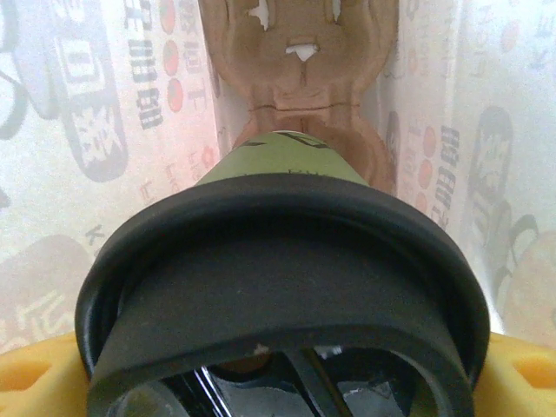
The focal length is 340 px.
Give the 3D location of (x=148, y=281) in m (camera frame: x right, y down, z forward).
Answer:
(-0.024, 0.013, 0.064)

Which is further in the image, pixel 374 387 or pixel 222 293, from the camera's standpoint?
pixel 374 387

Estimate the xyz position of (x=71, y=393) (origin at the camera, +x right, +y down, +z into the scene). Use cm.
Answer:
(-4.2, 3.7, 6.8)

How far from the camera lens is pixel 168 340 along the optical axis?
0.052 m

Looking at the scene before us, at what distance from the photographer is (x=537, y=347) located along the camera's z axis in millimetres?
74

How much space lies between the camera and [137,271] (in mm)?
66

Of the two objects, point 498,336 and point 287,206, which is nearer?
point 287,206

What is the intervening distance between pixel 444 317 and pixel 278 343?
4.3cm

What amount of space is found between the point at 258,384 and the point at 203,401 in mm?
13

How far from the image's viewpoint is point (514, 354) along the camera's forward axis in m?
0.071

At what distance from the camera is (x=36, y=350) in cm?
7.4

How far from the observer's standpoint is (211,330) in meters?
0.050

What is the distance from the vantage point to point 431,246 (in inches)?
2.40

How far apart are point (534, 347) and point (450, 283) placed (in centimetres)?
3.0

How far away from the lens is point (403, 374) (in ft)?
0.232

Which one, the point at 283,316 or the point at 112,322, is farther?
the point at 112,322

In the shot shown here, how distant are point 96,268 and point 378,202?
53 millimetres
